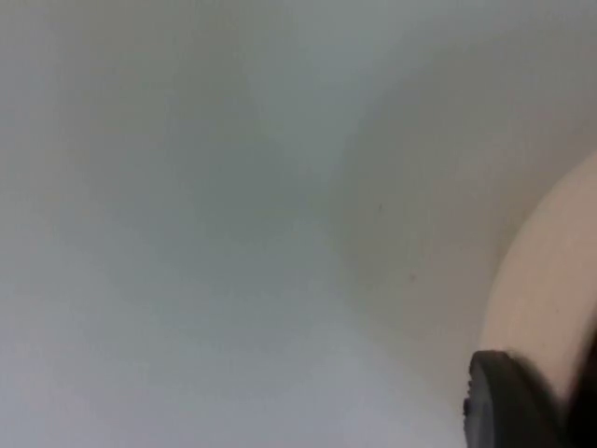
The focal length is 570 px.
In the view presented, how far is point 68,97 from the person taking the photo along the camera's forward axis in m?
0.172

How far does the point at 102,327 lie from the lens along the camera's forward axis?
180 millimetres

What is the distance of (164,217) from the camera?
0.583 ft

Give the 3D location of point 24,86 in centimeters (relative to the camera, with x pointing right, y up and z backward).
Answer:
(-8.2, 4.4, -17.1)

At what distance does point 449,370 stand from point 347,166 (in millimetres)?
75

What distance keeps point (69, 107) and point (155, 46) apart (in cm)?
3.2

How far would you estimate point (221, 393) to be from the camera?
0.185 meters

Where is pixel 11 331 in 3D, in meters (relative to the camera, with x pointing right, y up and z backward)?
(-0.090, -0.030, -0.178)

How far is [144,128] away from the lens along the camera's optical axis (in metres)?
0.174

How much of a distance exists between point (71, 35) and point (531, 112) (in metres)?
0.142

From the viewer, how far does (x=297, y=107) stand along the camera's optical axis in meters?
0.177

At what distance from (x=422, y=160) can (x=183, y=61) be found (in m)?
0.080

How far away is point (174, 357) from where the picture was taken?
182 mm

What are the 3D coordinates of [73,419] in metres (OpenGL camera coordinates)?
(-0.072, -0.058, -0.182)

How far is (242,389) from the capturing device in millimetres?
185

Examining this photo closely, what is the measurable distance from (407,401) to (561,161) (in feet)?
0.400

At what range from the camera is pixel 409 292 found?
18.5cm

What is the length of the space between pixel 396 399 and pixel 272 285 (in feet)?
0.298
